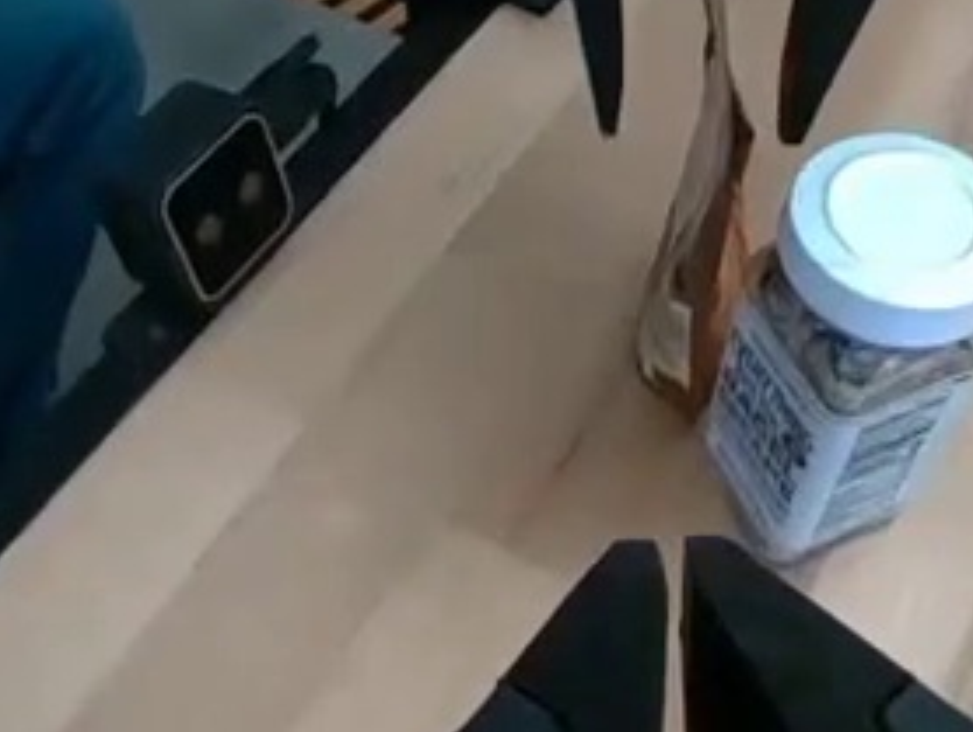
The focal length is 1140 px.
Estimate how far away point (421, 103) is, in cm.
37.9
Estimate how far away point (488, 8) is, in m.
0.406
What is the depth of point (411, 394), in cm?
31.7
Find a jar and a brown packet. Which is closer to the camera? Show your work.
Jar: pixel (869, 330), depth ≈ 21.1 cm
Brown packet: pixel (673, 376), depth ≈ 31.0 cm
Compare the depths: 21.1 < 31.0
Closer: jar
